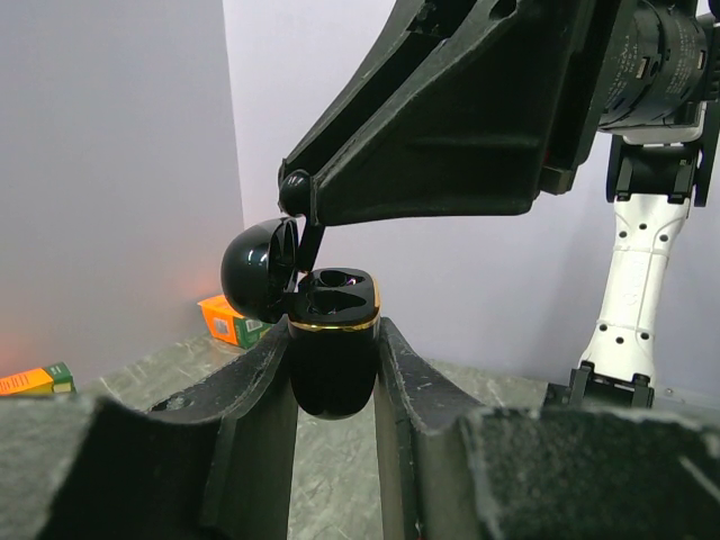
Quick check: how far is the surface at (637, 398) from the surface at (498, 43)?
about 0.388 m

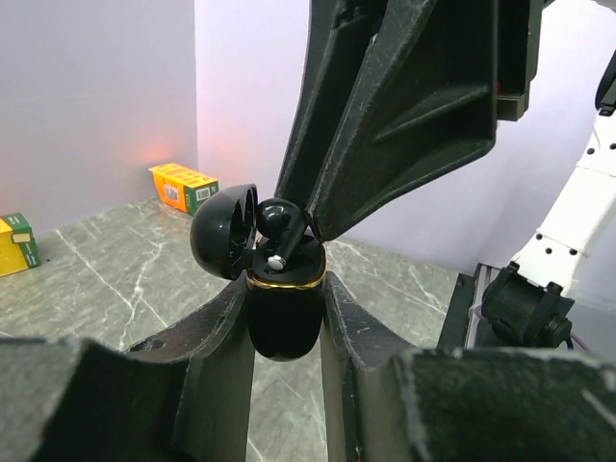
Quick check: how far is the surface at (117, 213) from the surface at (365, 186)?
about 0.797 m

